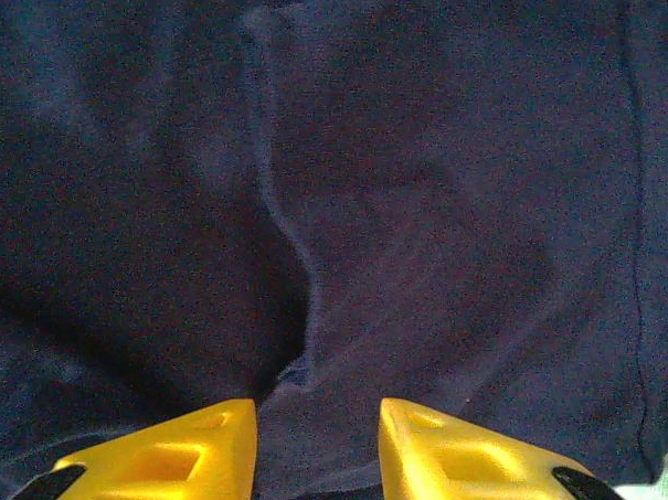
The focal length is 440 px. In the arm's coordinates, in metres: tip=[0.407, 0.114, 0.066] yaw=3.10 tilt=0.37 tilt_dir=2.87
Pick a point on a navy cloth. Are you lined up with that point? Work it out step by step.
Navy cloth: at (320, 209)
Spot straight below the gripper: (267, 308)
Error right in the image ≈ 0.016 m
Error up in the image ≈ 0.031 m
Image right, in the arm's axes = (cos(yaw), sin(yaw)) = (cos(3.10), sin(3.10)) = (-0.999, 0.042)
Image up, in the arm's axes = (-sin(yaw), cos(yaw)) = (-0.042, -0.999)
Move = error right × image right + error up × image up = 0.016 × (-0.999, 0.042) + 0.031 × (-0.042, -0.999) = (-0.017, -0.030) m
New position = tip + move = (0.407, 0.114) + (-0.017, -0.030) = (0.390, 0.084) m
Length of the move = √((-0.017)² + (-0.030)²) = 0.034 m
Lined up (within 0.02 m)? 0.034 ≥ 0.02, so no
